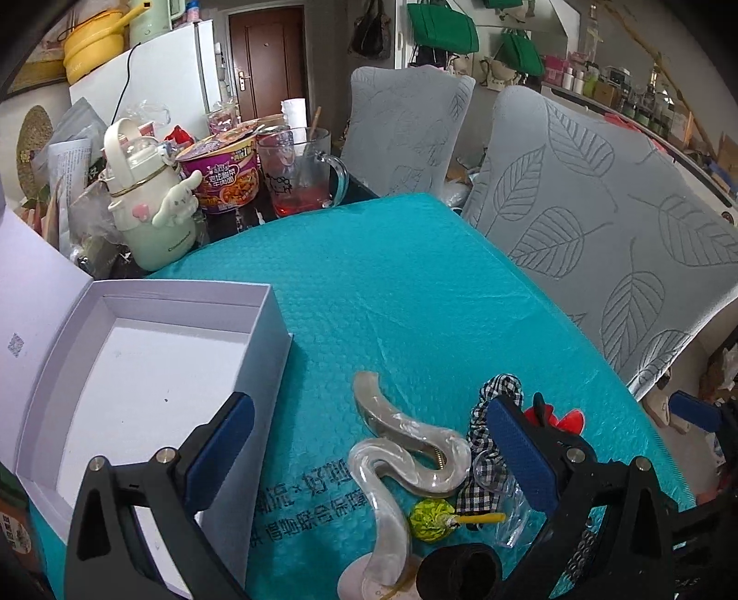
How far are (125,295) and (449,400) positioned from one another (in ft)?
0.95

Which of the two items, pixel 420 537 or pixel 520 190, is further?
pixel 520 190

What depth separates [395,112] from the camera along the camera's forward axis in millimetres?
581

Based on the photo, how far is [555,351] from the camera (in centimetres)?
19.7

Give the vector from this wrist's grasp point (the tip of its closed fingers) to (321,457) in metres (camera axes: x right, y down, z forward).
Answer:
(-0.028, 0.055, 0.027)

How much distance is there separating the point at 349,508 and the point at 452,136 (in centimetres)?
61.7

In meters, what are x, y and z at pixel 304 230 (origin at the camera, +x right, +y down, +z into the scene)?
(-0.067, -0.087, 0.287)

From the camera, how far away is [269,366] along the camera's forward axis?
17.2cm

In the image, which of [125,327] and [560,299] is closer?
[125,327]

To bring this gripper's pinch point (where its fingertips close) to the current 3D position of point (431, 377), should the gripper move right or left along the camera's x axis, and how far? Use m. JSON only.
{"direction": "right", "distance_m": 0.046}

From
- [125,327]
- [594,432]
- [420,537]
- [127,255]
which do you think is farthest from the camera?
[127,255]

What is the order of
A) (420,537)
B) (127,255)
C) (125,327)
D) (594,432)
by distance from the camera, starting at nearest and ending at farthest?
(420,537)
(594,432)
(125,327)
(127,255)

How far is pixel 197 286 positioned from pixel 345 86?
3.00 m

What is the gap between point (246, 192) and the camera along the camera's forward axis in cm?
37.0

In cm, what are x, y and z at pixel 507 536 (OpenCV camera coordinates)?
(8.5, 13.6, 11.5)

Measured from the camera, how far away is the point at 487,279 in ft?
0.81

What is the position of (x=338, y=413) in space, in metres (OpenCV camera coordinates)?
(-0.019, 0.067, 0.177)

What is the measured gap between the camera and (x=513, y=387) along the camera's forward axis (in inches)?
6.03

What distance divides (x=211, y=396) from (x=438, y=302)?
0.20 meters

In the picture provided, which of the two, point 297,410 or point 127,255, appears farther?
point 127,255

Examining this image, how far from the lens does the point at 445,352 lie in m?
0.20

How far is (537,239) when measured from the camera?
335 mm

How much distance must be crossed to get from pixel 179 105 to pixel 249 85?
2968 mm

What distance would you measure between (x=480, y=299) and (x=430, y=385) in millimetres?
94

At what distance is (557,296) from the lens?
322 mm

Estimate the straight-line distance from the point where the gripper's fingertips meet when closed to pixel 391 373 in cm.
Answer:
6.8

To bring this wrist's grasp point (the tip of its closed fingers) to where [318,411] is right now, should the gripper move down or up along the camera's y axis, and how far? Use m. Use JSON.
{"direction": "down", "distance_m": 0.031}
